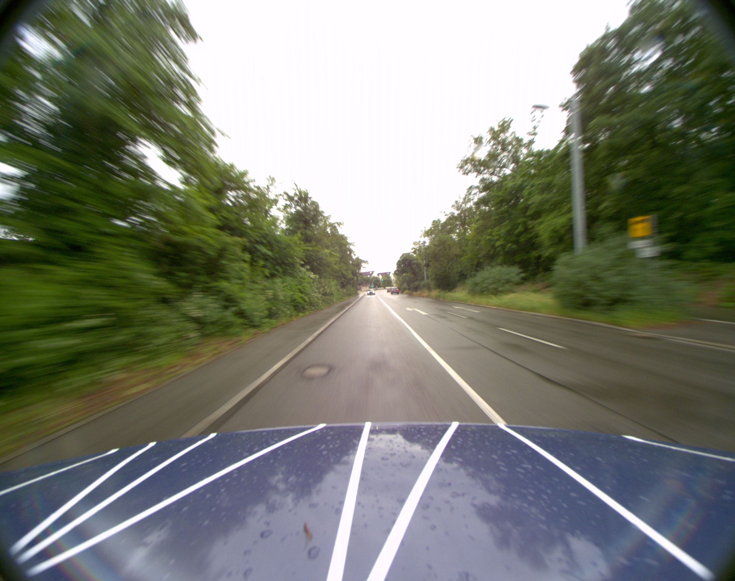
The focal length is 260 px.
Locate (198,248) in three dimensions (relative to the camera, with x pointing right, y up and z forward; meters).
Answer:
(-4.93, 1.28, 7.48)

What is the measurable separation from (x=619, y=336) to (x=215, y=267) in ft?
41.4

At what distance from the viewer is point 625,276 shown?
8333 millimetres

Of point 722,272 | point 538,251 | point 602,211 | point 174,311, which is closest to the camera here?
point 174,311

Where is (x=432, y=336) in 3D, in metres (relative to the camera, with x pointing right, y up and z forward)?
(1.94, -1.30, 7.88)

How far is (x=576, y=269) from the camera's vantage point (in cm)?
947

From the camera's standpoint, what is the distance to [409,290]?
5295cm

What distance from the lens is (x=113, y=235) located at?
5.24 m

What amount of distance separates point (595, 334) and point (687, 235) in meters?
13.3

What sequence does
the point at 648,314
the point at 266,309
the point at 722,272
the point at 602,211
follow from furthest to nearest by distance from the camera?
the point at 602,211 > the point at 722,272 > the point at 266,309 > the point at 648,314

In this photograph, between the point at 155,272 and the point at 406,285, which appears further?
the point at 406,285

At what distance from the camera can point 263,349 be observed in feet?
22.8

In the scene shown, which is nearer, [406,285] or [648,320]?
[648,320]

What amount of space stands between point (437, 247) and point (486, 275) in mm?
11759

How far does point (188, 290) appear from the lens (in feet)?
26.6

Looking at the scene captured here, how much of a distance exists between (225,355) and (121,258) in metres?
2.95

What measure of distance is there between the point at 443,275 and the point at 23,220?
28666 millimetres

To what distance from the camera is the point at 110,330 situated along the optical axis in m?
4.92

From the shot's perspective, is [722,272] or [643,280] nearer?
[643,280]

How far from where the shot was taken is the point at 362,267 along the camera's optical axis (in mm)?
65724

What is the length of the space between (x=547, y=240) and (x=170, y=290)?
24618 mm

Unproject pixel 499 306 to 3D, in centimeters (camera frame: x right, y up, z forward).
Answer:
(746, -73, 1477)

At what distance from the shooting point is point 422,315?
1311 centimetres
